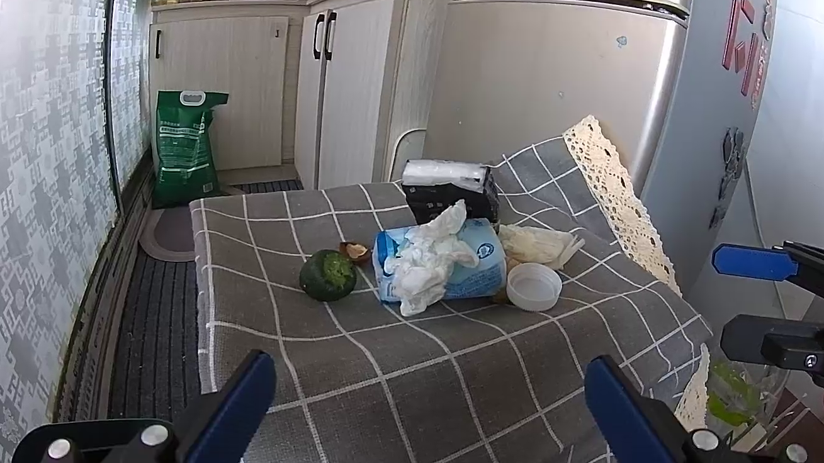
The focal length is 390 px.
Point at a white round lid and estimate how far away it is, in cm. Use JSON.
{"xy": [534, 287], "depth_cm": 21.2}
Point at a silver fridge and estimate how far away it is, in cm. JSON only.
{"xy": [587, 19], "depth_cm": 31.9}
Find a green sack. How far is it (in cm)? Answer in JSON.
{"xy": [189, 151], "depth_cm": 113.1}
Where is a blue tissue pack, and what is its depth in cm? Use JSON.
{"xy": [468, 270], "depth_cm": 20.8}
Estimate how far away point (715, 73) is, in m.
0.32
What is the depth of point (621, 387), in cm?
8.2
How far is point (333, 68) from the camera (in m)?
0.89
